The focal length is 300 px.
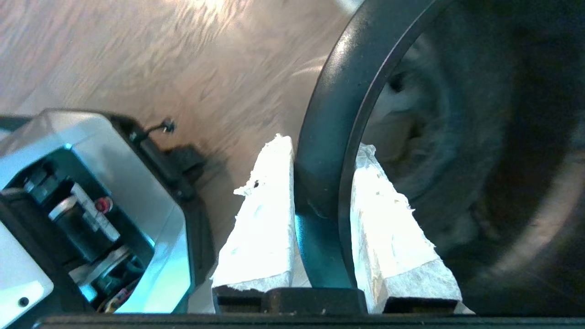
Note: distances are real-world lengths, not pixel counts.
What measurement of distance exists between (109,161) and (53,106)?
1.661 ft

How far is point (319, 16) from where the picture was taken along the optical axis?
70.0 cm

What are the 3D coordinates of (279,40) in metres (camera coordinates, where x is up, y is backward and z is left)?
(0.303, -0.718, 0.035)

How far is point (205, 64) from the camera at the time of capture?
75.2cm

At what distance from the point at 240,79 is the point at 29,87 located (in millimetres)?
658

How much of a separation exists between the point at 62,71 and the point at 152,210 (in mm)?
610

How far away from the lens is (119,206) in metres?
0.551

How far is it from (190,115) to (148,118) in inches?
5.00

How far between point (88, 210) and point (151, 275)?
0.575 ft

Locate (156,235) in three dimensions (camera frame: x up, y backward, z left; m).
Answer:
(-0.131, -0.543, 0.253)

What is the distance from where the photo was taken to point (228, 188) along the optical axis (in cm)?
78.0

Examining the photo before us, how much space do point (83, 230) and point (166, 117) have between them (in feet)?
1.150

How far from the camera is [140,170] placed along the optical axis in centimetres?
53.4

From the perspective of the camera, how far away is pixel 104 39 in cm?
79.3

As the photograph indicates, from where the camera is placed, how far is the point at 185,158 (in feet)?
2.270

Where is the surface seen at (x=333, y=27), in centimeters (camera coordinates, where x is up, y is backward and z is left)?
(32.6, -69.7, -9.5)

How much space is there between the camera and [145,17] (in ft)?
2.506

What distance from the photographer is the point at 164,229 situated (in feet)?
1.768

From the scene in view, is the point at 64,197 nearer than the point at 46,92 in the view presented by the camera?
Yes

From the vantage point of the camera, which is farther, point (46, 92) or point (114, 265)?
point (46, 92)

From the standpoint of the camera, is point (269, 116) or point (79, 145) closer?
point (79, 145)
